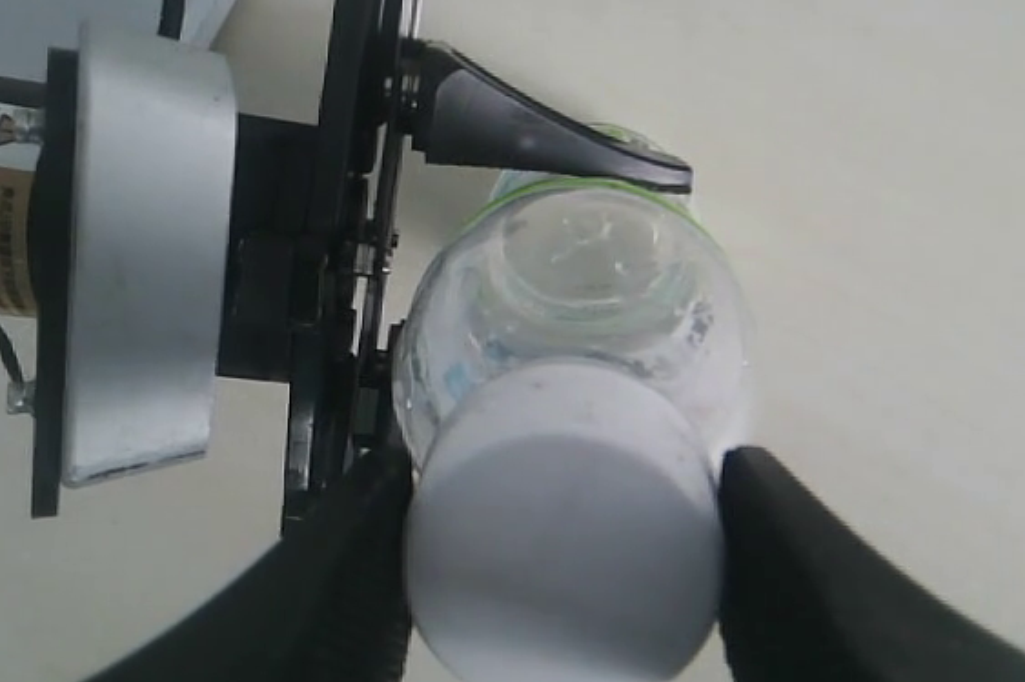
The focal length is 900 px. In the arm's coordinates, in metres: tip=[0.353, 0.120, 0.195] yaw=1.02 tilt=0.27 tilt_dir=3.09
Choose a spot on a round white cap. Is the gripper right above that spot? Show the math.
Round white cap: at (567, 550)
Going straight down, the gripper lands at: (570, 517)
Error right in the image ≈ 0.002 m
Error up in the image ≈ 0.003 m
Image right, in the arm's axes = (cos(yaw), sin(yaw)) = (cos(1.02), sin(1.02)) = (0.523, 0.852)
Image up, in the arm's axes = (-sin(yaw), cos(yaw)) = (-0.852, 0.523)
Move = error right × image right + error up × image up = 0.002 × (0.523, 0.852) + 0.003 × (-0.852, 0.523) = (-0.002, 0.003) m
New position = tip + move = (0.353, 0.120) + (-0.002, 0.003) = (0.351, 0.123) m
Length of the move = √((-0.002)² + 0.003²) = 0.004 m
Lined up (within 0.02 m)? 0.004 < 0.02, so yes
